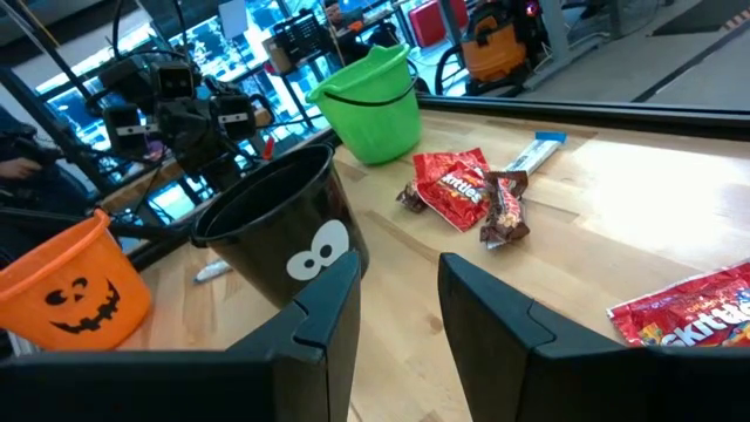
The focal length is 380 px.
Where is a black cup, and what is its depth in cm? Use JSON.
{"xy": [277, 226], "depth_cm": 29.9}
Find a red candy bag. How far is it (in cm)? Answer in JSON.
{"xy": [694, 314], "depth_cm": 19.2}
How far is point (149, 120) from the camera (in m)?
0.48
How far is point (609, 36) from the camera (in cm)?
305.2
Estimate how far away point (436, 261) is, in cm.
32.4
